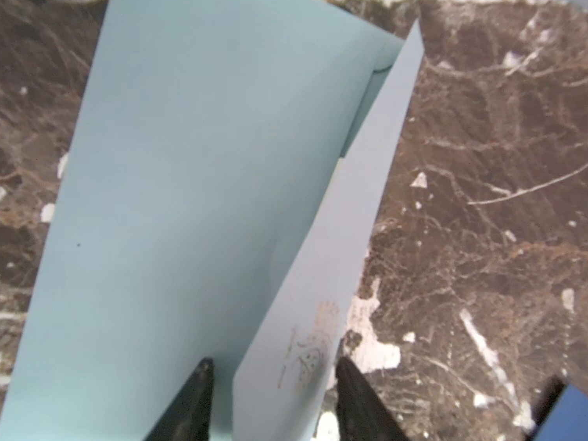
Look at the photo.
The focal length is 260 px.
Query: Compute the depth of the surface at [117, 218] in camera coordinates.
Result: The camera is 87 millimetres from the surface at [117, 218].
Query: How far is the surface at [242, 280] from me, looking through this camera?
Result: Depth: 98 millimetres.
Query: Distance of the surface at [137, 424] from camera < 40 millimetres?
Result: No
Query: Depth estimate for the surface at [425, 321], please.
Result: I'd estimate 118 millimetres.
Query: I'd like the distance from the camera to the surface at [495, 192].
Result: Around 123 millimetres.
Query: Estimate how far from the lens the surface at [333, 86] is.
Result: 103 millimetres, roughly.
